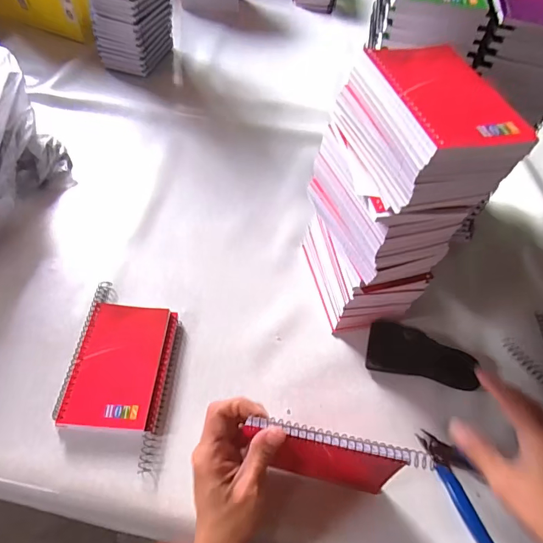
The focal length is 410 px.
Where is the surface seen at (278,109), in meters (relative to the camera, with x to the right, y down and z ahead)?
(0.012, -0.282, 0.719)

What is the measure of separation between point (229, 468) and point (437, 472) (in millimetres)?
209

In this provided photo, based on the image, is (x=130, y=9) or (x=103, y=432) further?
(x=130, y=9)

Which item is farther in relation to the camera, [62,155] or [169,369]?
[62,155]

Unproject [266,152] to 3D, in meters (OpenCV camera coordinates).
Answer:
(-0.008, -0.188, 0.651)

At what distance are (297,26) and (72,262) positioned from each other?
74.3 cm

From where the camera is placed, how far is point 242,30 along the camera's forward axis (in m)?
0.888

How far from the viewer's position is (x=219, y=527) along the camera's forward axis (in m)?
0.300

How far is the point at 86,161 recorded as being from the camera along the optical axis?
1.982ft

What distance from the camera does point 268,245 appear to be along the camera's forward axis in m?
0.546

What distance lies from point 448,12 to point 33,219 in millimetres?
517

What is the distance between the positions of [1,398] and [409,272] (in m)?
0.415

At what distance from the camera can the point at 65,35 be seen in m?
0.789

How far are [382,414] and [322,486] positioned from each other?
9.9 cm

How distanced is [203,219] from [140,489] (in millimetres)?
332

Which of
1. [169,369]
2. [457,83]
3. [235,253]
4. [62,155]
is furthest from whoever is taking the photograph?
[62,155]

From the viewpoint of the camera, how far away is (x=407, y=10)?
0.371 meters

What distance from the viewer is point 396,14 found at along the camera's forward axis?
37.4 centimetres

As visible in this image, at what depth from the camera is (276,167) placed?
0.630 meters

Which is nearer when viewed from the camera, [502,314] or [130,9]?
[502,314]

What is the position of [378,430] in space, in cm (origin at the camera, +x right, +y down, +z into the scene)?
(10.5, 15.7, 41.0)

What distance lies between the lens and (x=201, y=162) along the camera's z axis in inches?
24.68

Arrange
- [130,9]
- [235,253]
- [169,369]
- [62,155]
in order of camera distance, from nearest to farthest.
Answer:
[169,369]
[235,253]
[62,155]
[130,9]
